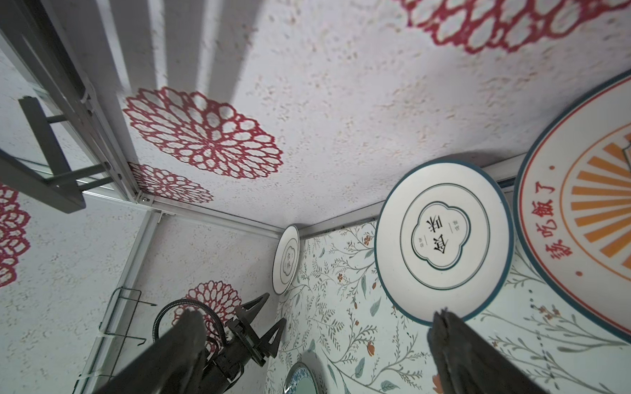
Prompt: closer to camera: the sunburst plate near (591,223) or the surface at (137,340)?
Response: Closer: the sunburst plate near (591,223)

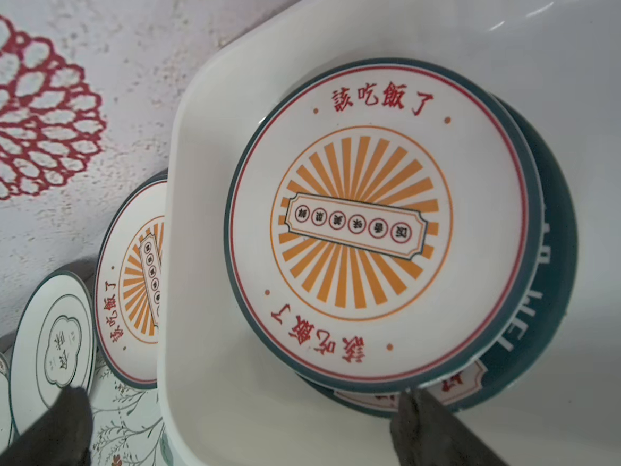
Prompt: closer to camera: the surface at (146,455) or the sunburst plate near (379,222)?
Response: Closer: the sunburst plate near (379,222)

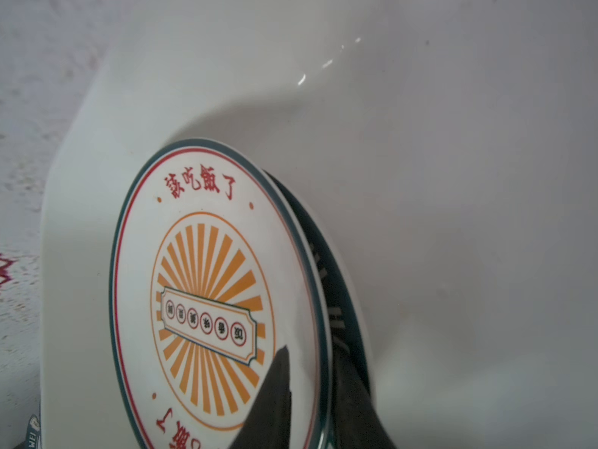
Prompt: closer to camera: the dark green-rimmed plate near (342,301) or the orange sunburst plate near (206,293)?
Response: Closer: the dark green-rimmed plate

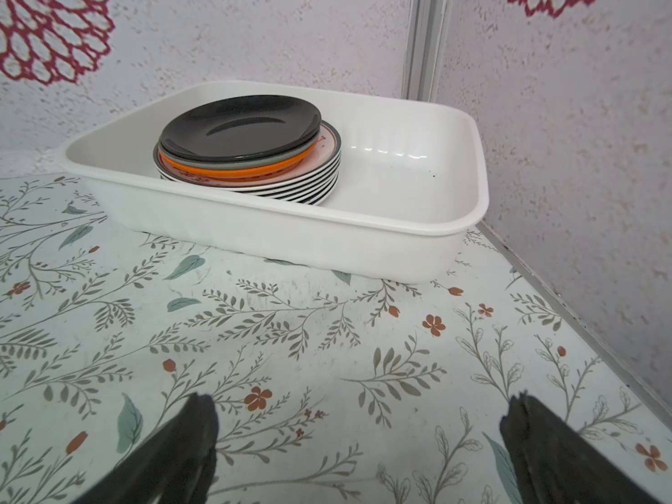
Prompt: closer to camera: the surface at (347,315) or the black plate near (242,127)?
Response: Closer: the surface at (347,315)

